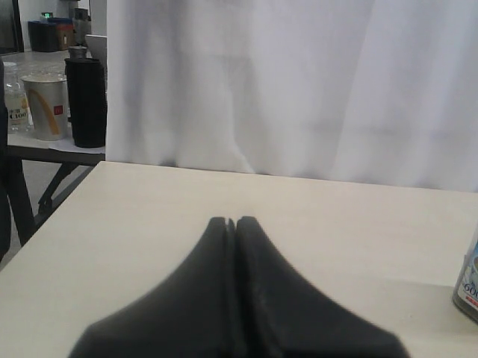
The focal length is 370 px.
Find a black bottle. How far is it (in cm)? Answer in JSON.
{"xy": [87, 101], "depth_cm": 77.6}
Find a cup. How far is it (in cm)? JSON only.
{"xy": [46, 106], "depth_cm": 78.0}
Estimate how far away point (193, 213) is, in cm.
55.9
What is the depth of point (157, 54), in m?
0.62
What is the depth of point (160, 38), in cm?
60.8
